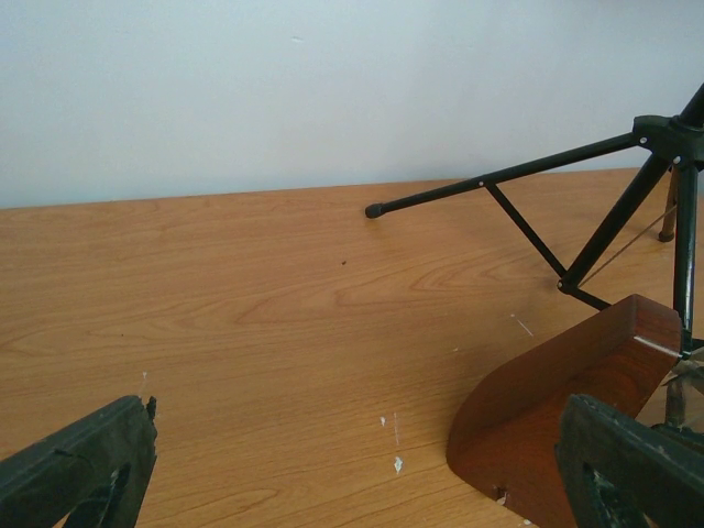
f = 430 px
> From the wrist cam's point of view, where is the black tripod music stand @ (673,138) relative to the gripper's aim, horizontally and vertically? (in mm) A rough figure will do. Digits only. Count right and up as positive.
+261, +20
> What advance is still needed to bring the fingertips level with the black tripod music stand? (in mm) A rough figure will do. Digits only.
290
